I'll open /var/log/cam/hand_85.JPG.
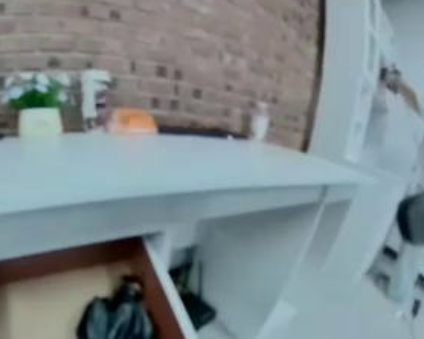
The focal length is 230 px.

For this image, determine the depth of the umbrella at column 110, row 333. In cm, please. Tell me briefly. Roughly 22.0 cm.
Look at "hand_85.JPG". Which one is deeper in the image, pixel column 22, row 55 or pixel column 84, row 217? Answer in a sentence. Pixel column 22, row 55 is the more distant one.
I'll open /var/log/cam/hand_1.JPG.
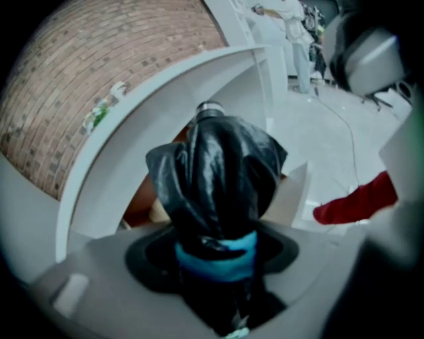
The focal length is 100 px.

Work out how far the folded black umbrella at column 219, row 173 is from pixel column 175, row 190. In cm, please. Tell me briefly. Around 3.5 cm.
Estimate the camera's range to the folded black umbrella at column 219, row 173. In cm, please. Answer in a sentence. It's 7.7 cm away.
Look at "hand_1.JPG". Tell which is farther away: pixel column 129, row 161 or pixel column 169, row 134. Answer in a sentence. My answer is pixel column 169, row 134.
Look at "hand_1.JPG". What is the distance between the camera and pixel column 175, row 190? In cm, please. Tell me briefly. Approximately 6.8 cm.
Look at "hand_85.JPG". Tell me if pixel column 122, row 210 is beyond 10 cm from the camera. yes
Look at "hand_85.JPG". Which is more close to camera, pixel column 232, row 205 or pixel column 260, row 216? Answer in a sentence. It's pixel column 232, row 205.
